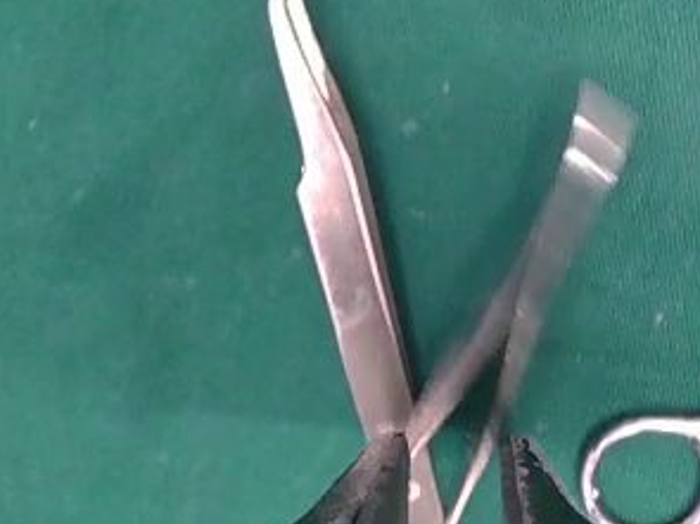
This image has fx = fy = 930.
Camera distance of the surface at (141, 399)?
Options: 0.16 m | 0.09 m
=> 0.16 m
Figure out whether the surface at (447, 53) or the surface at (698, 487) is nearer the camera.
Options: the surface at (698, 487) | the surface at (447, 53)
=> the surface at (447, 53)
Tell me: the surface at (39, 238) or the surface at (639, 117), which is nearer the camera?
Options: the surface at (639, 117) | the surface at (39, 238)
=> the surface at (639, 117)
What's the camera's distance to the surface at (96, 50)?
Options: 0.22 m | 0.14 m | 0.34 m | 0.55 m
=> 0.14 m
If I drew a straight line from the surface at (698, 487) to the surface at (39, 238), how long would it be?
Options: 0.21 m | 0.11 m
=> 0.11 m
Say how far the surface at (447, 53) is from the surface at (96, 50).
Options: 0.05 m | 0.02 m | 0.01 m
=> 0.05 m
